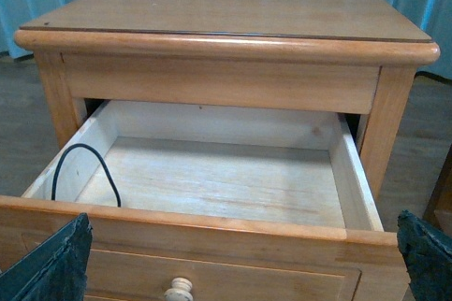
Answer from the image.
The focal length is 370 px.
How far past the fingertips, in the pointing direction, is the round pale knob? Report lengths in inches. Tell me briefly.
5.1 inches more.
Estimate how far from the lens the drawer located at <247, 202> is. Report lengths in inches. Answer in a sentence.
The depth is 18.5 inches.
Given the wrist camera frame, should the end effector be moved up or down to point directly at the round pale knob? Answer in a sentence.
The gripper should go down.
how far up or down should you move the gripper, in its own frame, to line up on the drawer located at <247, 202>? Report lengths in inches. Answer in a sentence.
It's 9.2 inches down in the gripper's frame.
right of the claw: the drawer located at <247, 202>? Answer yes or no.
Yes.
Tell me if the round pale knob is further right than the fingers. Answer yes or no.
No.
